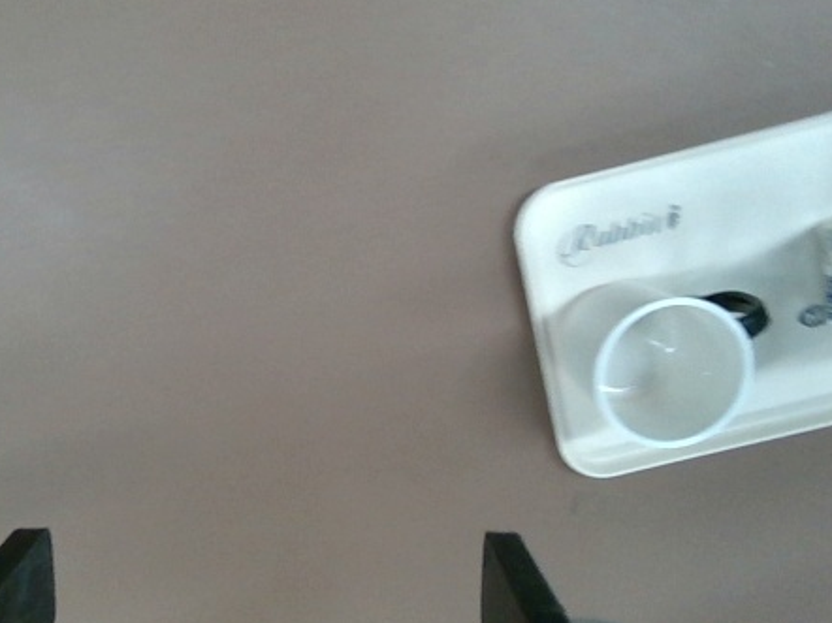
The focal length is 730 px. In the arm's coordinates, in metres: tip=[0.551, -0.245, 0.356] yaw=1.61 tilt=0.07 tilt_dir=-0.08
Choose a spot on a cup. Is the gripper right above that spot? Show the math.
Cup: pixel (665, 362)
Going straight down, the gripper lands at: (302, 304)
Offset right in the image ~ 0.261 m
Offset up in the image ~ -0.046 m
Image right, in the arm's axes = (cos(yaw), sin(yaw)) = (cos(1.61), sin(1.61)) = (-0.039, 0.999)
Image up, in the arm's axes = (-sin(yaw), cos(yaw)) = (-0.999, -0.039)
Move = offset right * image right + offset up * image up = 0.261 * (-0.039, 0.999) + (-0.046) * (-0.999, -0.039) = (0.036, 0.263) m
Goal = tip + move = (0.551, -0.245) + (0.036, 0.263) = (0.587, 0.018) m
Length of the move = sqrt(0.036**2 + 0.263**2) = 0.265 m
Lined up (within 0.02 m)? 0.265 >= 0.02, so no
